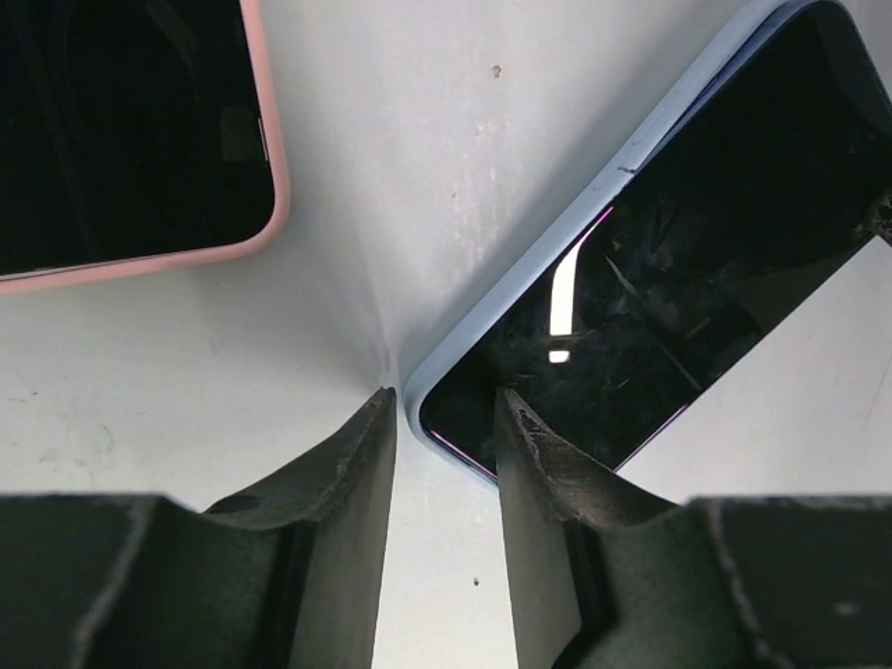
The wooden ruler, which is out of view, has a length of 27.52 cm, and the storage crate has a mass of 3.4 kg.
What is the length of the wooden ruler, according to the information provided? 27.52 cm
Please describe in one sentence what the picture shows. The picture shows a dark gripper at the corner of a glossy black slab with a light-blue rim, while another dark slab with a pink rim lies on the pale surface at the upper left.
Depth reading at the light-blue soft case @ (530, 264)? The light-blue soft case @ (530, 264) sits about 14.5 centimetres away.
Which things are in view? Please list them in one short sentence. Two flat, dark-faced objects with coloured rims, a pale surface and a pair of gripper fingers are in view.
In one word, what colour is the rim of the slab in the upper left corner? Pink
